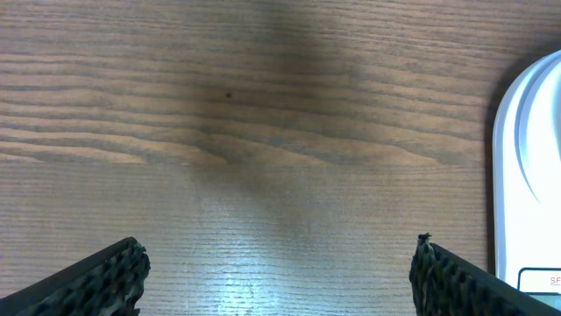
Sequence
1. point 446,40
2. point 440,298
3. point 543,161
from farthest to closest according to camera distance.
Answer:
point 446,40 > point 543,161 > point 440,298

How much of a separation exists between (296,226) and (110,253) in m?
0.15

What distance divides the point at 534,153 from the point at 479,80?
70mm

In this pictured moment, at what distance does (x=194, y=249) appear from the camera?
0.21 meters

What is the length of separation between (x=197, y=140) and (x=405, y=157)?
0.16m

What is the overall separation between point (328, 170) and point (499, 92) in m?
0.15

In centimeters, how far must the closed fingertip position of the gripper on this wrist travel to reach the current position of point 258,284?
12.7

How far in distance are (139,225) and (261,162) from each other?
10.0cm

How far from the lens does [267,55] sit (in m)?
0.22

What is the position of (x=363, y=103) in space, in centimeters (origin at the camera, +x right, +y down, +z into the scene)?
(6.3, -4.3, 22.2)

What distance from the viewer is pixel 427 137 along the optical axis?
0.727 feet

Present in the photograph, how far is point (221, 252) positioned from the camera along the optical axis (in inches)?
8.18

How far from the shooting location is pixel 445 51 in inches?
8.99

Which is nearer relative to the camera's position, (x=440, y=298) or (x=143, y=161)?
(x=440, y=298)

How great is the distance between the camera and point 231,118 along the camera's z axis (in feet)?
0.71

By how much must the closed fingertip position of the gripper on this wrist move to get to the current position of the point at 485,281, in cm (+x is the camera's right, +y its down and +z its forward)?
(5.0, -0.4, -2.7)

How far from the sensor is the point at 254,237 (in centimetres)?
21.0

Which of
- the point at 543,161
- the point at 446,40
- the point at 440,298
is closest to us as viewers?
the point at 440,298

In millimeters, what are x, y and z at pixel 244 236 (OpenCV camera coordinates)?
(-28, 58, 209)

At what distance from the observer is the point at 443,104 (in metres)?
0.22

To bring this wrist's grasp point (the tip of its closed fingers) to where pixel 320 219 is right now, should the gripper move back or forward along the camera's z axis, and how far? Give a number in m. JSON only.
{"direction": "forward", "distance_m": 0.118}

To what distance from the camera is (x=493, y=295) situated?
6.4cm

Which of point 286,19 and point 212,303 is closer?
point 212,303

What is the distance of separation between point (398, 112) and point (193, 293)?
8.08 inches

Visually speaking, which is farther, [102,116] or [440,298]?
[102,116]

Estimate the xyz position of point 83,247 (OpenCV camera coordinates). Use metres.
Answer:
(-0.144, 0.065, 0.204)

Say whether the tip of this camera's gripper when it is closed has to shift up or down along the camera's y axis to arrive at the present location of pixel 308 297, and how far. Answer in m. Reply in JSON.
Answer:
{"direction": "down", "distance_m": 0.068}
